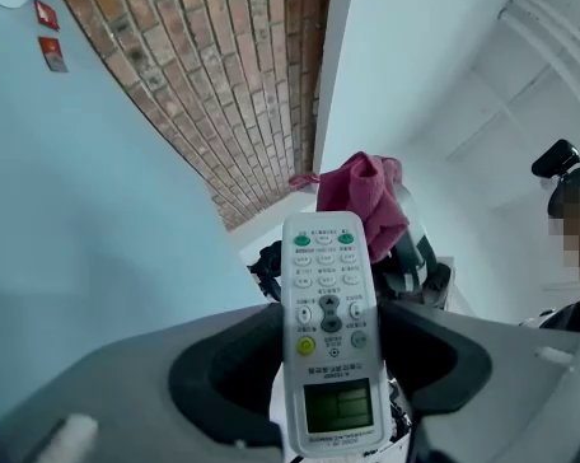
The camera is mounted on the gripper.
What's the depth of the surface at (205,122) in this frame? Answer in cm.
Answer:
64.5
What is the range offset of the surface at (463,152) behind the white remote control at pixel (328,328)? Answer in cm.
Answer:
157.7
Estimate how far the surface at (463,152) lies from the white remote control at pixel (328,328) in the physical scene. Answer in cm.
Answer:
284.4
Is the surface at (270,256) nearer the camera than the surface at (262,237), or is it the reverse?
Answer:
surface at (262,237)
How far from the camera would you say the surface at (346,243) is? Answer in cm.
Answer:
9.4
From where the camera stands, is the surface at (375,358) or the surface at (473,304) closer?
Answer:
surface at (375,358)
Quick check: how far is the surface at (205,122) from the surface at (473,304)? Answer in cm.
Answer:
314.2
